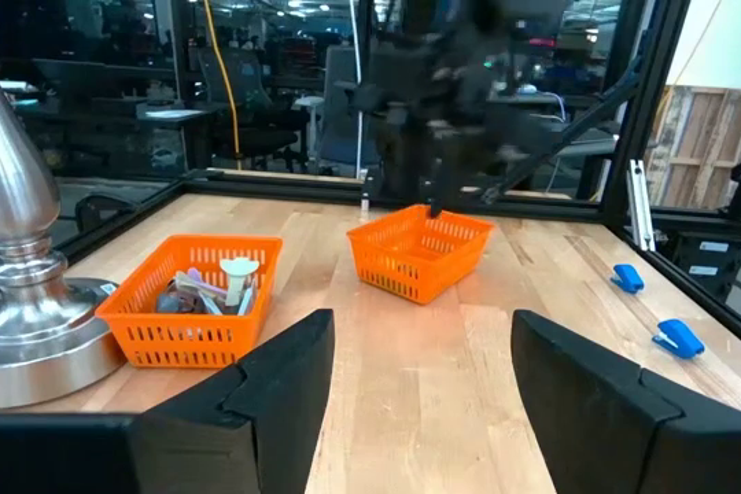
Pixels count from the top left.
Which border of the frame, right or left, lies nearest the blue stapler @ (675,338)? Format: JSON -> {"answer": "right"}
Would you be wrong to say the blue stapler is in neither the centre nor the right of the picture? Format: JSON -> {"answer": "yes"}
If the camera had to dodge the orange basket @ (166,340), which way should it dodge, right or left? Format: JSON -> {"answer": "right"}
